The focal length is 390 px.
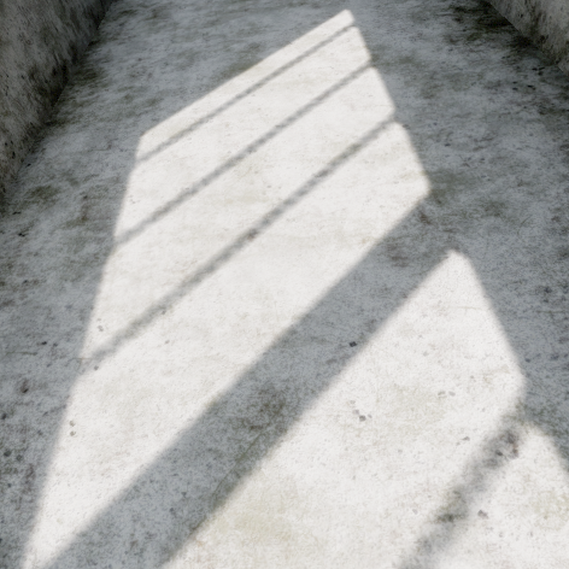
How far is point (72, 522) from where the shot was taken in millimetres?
1139

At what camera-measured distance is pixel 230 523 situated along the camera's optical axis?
3.64 ft

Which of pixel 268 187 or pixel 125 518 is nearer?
pixel 125 518

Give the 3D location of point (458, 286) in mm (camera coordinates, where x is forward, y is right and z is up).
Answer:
(1583, 682, -13)

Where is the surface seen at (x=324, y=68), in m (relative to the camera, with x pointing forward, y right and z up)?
(2.87, 0.27, 1.53)

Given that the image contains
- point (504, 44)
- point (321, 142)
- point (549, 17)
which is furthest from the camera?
point (504, 44)

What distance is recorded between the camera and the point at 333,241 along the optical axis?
1.80m

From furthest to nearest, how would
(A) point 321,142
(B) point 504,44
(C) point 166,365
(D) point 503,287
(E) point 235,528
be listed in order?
(B) point 504,44, (A) point 321,142, (D) point 503,287, (C) point 166,365, (E) point 235,528

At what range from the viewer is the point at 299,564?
1036 millimetres

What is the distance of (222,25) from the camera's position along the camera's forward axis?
3621 millimetres

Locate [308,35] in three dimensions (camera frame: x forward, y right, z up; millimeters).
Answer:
(3258, 172, 1993)

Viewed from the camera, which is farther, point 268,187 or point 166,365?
point 268,187

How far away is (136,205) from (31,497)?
1473 millimetres

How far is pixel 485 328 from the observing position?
1.46m

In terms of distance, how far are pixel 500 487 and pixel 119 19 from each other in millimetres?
5043

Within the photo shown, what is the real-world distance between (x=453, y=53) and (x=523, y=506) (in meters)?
2.78

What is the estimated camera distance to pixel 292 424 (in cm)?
128

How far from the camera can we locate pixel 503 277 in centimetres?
159

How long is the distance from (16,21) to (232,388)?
3.08 m

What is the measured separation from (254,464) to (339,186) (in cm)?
141

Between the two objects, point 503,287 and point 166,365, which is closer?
point 166,365

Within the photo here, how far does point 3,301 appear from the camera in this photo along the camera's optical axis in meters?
1.76

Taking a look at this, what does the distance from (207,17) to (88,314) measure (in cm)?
342
